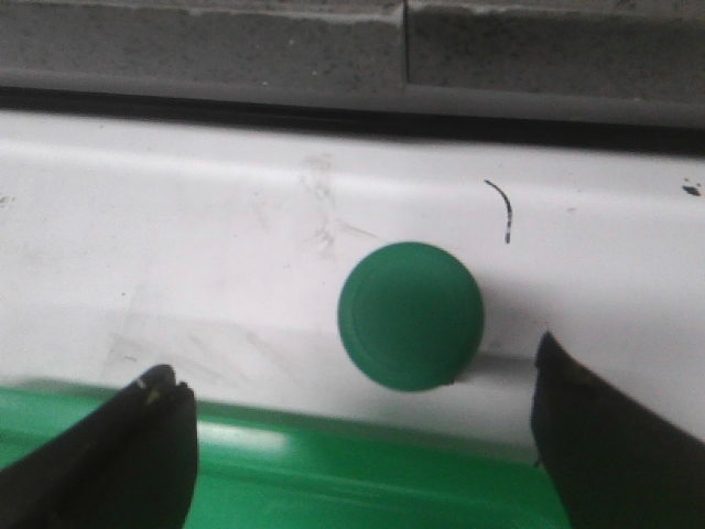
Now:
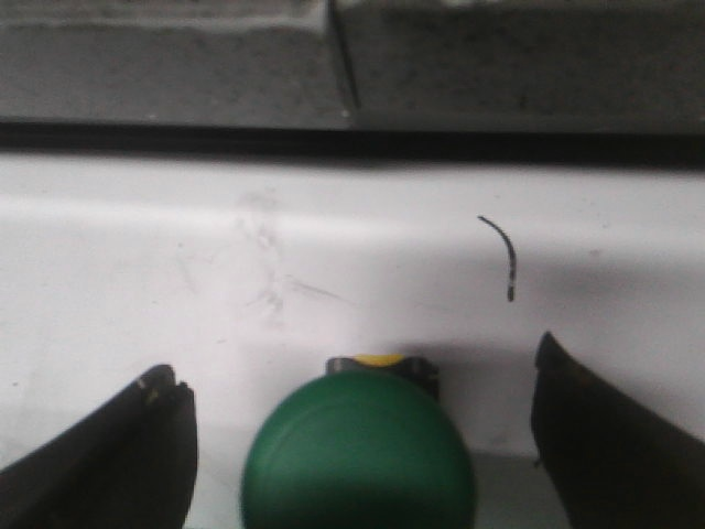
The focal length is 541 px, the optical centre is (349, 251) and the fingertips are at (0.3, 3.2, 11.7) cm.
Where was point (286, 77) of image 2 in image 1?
[370, 55]
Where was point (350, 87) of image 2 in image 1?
[406, 65]
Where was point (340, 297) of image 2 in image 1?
[378, 236]
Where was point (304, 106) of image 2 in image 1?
[375, 77]
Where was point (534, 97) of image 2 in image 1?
[524, 79]
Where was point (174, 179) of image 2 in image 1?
[252, 143]
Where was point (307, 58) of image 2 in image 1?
[386, 43]
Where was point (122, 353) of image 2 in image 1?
[210, 273]
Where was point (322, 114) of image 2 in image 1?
[385, 84]
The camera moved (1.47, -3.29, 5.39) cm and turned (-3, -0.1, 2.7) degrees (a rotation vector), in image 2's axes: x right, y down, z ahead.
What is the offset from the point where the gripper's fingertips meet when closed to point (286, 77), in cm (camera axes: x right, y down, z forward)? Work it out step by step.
Same point in image 1: (370, 55)
Lens distortion: small
With the camera's turn undone = (370, 55) rotated by (3, 0.1, -2.7) degrees = (361, 21)
Disparity in x = 361 - 286 = 75 px
Pixels from centre = 361 - 349 = 12 px
Depth = (focal length × move right - pixels from centre × move ahead) / disparity = (541 × 1.47 - 12 × 5.39) / 75 = (795.27 - 64.68) / 75 = 730.59 / 75 = 9.7 cm
Right of the camera = (x - centre x) × depth / focal length = (286 - 349) × 9.7 / 541 = -1.1 cm
Down from the camera = (y - centre y) × depth / focal length = (77 - 251) × 9.7 / 541 = -3.1 cm
From the fingertips = (right, down, depth) - fingertips = (-1.1, -3.1, 9.7) - (0.3, 3.2, 11.7) = (-1.4, -6.3, -2.0) cm
Would closing now pinch that exact spot? no
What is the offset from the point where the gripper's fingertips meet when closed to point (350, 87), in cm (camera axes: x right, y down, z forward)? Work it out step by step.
Same point in image 1: (406, 65)
Lens distortion: small
With the camera's turn undone = (406, 65) rotated by (3, 0.1, -2.7) degrees = (398, 30)
Disparity in y = 30 - 87 = -57 px
Pixels from centre = 30 - 251 = -221 px
Depth = (focal length × move down - pixels from centre × move ahead) / disparity = (541 × (-3.29) - (-221) × 5.39) / (-57) = (-1779.89 - (-1191.19)) / (-57) = -588.7 / (-57) = 10.3 cm
Right of the camera = (x - centre x) × depth / focal length = (350 - 349) × 10.3 / 541 = 0.0 cm
Down from the camera = (y - centre y) × depth / focal length = (87 - 251) × 10.3 / 541 = -3.1 cm
From the fingertips = (right, down, depth) - fingertips = (0.0, -3.1, 10.3) - (0.3, 3.2, 11.7) = (-0.3, -6.3, -1.4) cm
Would closing now pinch that exact spot? no
